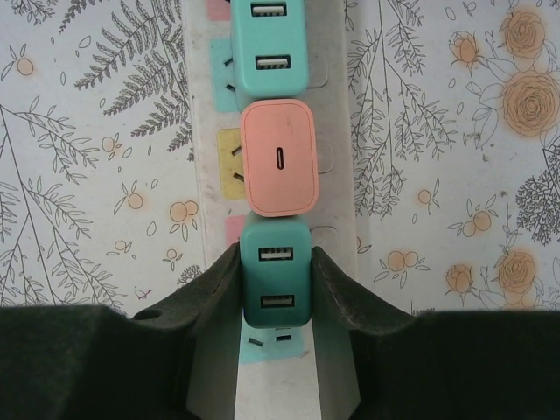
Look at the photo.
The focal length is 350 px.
The estimated depth of the surface at (290, 112) from the camera is 125 mm.
In camera coordinates, the surface at (234, 90) has a depth of 162 mm.
From where the picture was taken, the surface at (203, 181) is about 166 mm away.
Comparing the surface at (105, 58) with the surface at (259, 14), the object at greater depth is the surface at (105, 58).
The direct distance between the surface at (515, 198) and the surface at (259, 14) works out to 194 mm.
The photo places the surface at (122, 282) at a depth of 195 mm.
The camera sees the surface at (515, 198) at a depth of 217 mm.
The distance of the surface at (122, 282) from the surface at (203, 181) is about 82 mm.
